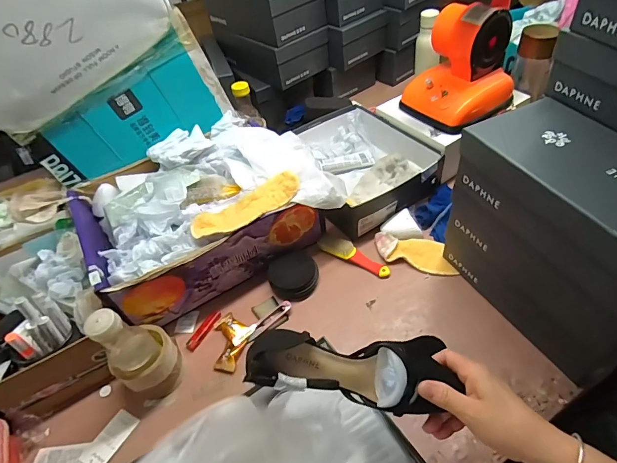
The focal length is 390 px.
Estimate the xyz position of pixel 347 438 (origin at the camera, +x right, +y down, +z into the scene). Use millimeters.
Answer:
(45, 235, 440)

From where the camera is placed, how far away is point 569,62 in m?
0.504

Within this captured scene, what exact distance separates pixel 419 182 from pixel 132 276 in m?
0.560

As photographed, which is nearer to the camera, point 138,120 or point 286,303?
point 286,303

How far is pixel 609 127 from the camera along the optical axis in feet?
1.619

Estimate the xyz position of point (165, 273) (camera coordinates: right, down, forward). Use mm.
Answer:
(-226, 68, 635)

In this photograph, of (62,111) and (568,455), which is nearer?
(568,455)

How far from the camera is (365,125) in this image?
0.980 m

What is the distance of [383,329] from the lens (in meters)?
0.666

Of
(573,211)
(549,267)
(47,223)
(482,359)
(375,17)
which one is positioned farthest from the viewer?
(375,17)

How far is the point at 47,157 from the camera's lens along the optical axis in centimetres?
75.3

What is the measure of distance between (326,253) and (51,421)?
0.515 meters

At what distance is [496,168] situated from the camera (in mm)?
490

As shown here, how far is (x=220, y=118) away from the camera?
865mm

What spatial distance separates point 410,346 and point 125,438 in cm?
45.0

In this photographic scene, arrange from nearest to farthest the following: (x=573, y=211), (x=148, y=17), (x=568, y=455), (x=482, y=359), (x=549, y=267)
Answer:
(x=568, y=455), (x=573, y=211), (x=549, y=267), (x=482, y=359), (x=148, y=17)

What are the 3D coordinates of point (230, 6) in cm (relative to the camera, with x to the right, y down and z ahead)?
(-19.6, -56.7, 99.9)

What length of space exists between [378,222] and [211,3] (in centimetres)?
75.5

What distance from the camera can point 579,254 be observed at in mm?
418

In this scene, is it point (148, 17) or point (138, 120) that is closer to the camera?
point (148, 17)

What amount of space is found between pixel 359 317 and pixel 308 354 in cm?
27.8

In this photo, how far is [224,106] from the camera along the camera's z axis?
86.4 centimetres

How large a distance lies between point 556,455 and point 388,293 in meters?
0.393
